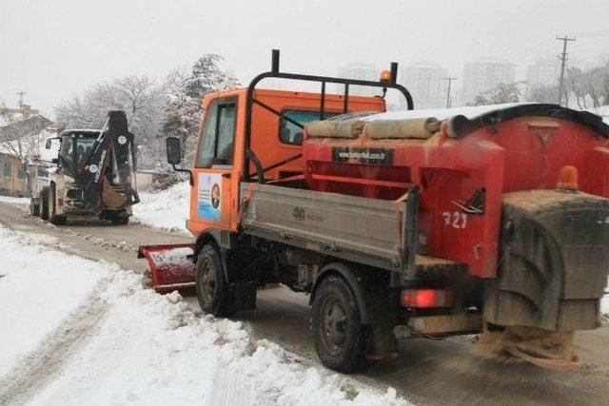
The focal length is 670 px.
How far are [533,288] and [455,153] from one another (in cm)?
109

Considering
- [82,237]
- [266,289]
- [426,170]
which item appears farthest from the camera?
[82,237]

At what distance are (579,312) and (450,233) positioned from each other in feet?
3.41

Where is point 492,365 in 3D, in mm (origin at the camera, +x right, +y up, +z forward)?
(1743, -1509, 6172)

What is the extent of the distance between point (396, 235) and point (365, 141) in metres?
1.35

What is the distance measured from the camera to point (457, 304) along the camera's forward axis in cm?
505

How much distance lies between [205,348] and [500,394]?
2.66m

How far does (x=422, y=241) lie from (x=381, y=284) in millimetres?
494

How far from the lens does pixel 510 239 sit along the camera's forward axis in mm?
4625

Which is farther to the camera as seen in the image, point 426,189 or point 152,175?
point 152,175

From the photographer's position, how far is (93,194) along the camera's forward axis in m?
18.2

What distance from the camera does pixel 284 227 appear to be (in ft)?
20.4

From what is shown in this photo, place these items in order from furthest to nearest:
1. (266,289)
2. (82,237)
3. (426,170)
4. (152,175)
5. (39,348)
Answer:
(152,175)
(82,237)
(266,289)
(39,348)
(426,170)

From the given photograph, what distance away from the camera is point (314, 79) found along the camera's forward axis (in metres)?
7.54

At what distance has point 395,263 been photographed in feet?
15.5

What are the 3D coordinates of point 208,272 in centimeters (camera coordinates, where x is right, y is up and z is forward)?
(-115, -83, 799)

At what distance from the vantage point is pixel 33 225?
1877 centimetres

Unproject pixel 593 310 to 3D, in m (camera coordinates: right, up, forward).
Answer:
(2.05, -0.76, 4.72)

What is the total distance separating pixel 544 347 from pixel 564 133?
5.38 ft

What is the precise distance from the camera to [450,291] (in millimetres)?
4988

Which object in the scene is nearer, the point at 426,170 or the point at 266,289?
the point at 426,170

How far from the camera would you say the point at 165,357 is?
5992 millimetres

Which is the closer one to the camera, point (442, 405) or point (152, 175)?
point (442, 405)
